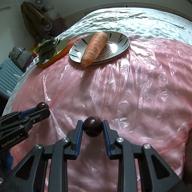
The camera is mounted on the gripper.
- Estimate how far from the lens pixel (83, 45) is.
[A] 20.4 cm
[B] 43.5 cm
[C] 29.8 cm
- C
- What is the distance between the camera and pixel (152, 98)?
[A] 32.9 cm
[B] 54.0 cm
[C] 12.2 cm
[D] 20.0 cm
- C
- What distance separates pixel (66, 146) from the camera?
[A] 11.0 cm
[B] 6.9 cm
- B
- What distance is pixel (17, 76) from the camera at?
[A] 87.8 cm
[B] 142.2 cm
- A
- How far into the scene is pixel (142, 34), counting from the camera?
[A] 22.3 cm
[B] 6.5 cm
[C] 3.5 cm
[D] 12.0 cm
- A
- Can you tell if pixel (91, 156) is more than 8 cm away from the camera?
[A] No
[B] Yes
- B
